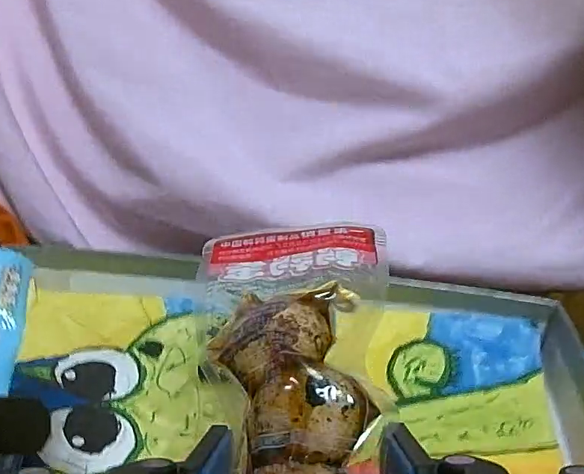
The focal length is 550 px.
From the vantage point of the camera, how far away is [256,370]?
0.138m

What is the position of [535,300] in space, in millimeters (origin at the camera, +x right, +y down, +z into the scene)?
(140, 34, 298)

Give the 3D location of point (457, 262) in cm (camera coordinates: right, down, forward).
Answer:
(10.6, 1.5, 34.5)

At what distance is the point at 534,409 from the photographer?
0.257 metres

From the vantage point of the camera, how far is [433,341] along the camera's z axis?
0.297 metres

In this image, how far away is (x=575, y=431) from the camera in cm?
23.0

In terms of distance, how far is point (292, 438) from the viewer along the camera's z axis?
121mm

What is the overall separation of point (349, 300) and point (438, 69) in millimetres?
243

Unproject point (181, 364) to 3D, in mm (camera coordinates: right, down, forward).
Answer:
(-60, 67, 287)

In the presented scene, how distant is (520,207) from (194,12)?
264 mm

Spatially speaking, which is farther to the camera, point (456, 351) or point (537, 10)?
point (537, 10)

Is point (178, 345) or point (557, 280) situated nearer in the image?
point (178, 345)

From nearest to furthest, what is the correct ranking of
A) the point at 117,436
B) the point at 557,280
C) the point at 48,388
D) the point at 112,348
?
the point at 117,436, the point at 48,388, the point at 112,348, the point at 557,280

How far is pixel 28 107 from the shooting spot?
364mm

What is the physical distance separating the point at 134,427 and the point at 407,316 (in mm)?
161

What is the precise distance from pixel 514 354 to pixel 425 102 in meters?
0.172

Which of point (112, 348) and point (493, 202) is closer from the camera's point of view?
point (112, 348)

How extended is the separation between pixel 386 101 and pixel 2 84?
0.270 meters

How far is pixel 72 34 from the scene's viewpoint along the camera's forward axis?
1.173ft

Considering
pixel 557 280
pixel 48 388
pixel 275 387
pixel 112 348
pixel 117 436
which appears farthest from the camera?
pixel 557 280

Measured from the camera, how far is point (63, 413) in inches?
9.89

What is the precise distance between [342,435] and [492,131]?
0.308 metres

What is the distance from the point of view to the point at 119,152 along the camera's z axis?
35.7cm
